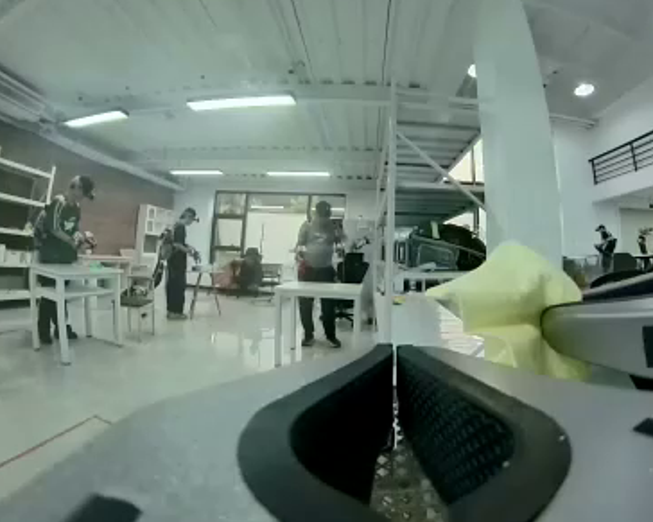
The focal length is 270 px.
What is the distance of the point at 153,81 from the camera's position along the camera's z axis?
2.599m

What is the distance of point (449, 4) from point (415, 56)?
2.251ft

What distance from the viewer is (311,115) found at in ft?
11.485

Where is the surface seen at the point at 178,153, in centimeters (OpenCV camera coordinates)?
(-298.8, -197.8, 492.8)

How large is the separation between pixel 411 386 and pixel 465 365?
0.077ft

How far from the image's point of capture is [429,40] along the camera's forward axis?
1.759 meters

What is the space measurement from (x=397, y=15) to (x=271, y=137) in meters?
3.076

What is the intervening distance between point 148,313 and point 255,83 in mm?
3292

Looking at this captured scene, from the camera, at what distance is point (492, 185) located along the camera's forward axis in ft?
3.292

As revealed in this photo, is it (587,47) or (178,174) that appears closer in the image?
(587,47)

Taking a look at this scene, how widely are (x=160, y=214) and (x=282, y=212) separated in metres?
2.839

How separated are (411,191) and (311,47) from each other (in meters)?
1.868

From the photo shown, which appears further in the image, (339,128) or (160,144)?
(160,144)

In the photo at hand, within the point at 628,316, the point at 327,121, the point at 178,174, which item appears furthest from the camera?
the point at 178,174

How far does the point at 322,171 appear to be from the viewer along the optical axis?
488.7 cm

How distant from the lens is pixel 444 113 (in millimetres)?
1246

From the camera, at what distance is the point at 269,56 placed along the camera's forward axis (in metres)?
2.221

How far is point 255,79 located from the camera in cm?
262.0

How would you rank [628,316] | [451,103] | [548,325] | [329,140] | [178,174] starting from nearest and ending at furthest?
[628,316]
[548,325]
[451,103]
[329,140]
[178,174]

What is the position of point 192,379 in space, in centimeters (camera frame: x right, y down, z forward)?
(-114.0, 100.8, 223.8)

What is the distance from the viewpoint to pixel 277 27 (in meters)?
1.837

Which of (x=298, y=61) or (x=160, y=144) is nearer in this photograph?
(x=298, y=61)

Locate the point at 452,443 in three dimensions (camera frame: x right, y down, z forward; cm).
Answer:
(3.6, 6.0, 7.3)
